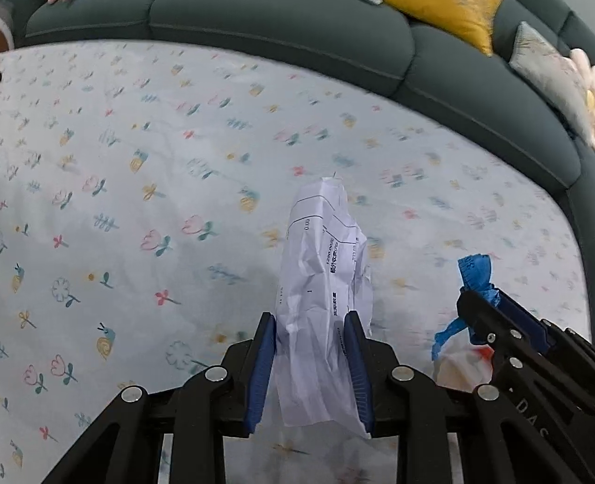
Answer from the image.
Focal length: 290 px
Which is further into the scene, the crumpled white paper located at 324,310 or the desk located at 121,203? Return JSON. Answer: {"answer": "desk"}
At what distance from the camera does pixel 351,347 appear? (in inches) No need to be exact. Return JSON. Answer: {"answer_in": 4}
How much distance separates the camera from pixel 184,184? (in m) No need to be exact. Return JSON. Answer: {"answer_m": 0.19}
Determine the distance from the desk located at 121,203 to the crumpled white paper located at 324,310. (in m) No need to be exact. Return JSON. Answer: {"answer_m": 0.16}
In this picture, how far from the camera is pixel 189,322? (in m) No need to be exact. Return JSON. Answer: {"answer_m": 0.16}
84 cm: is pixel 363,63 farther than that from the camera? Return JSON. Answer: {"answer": false}
